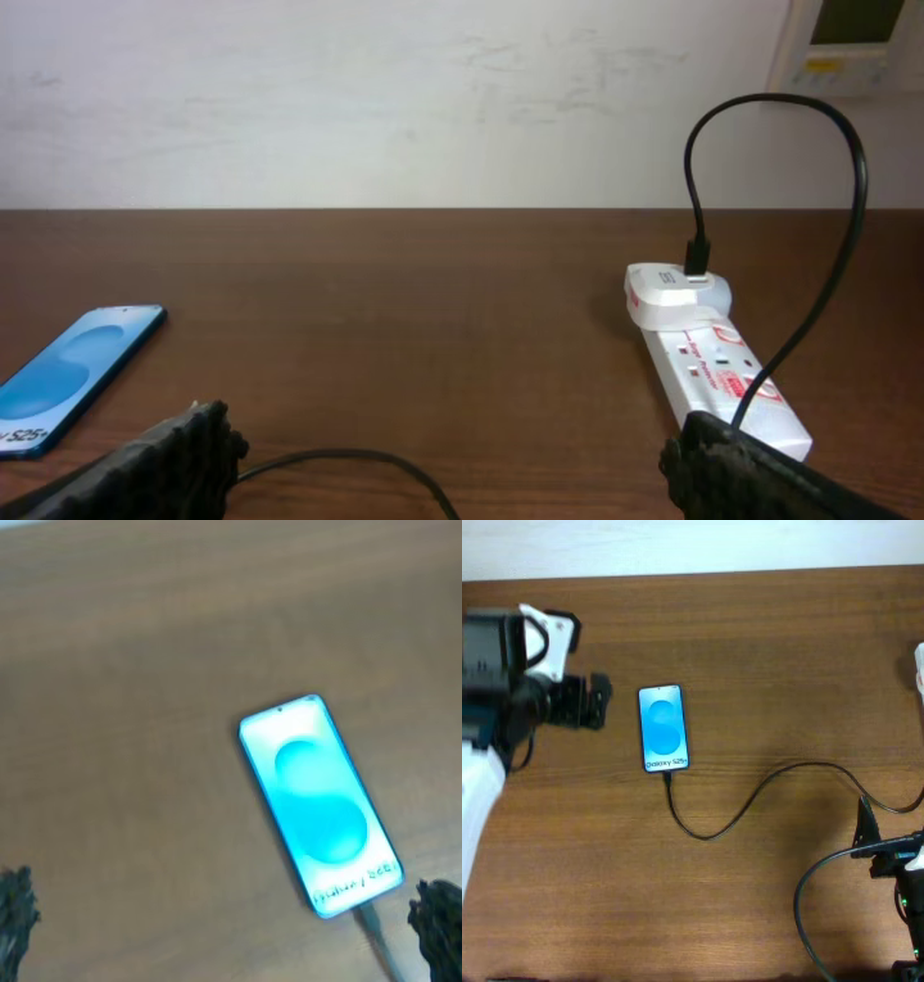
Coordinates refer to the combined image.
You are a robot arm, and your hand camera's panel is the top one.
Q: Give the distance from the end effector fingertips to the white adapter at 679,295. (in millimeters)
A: Around 294 millimetres
